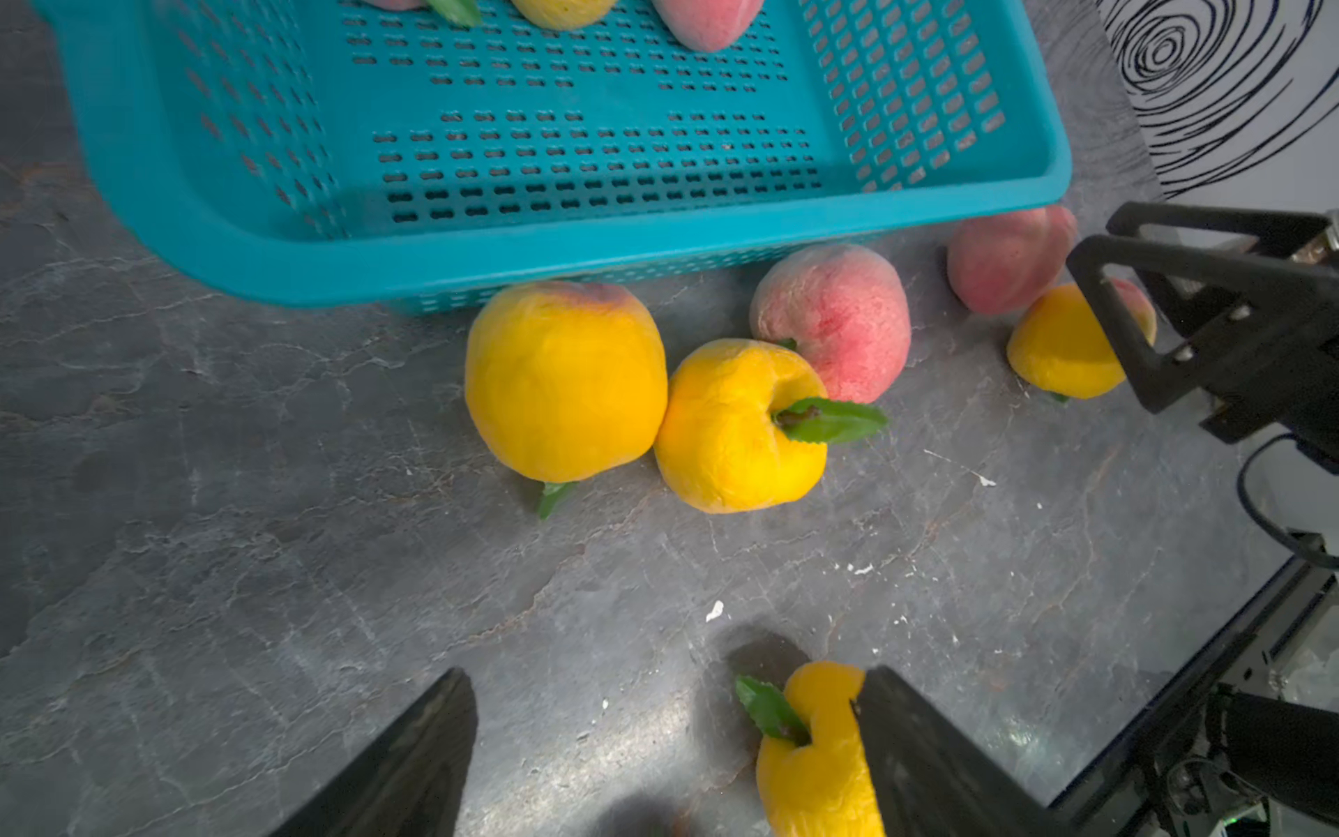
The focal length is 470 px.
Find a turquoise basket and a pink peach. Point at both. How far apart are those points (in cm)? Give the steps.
Turquoise basket: at (337, 152), depth ~ 19.7 cm
Pink peach: at (830, 300), depth ~ 20.9 cm
Offset in the image plane ~ 21.9 cm
Depth offset = 20.9 - 19.7 = 1.2 cm
Distance = sqrt(offset in the image plane**2 + depth offset**2) = sqrt(21.9**2 + 1.2**2) = 21.9 cm
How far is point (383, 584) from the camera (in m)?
0.185
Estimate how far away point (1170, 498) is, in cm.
40.6
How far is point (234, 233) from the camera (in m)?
0.096
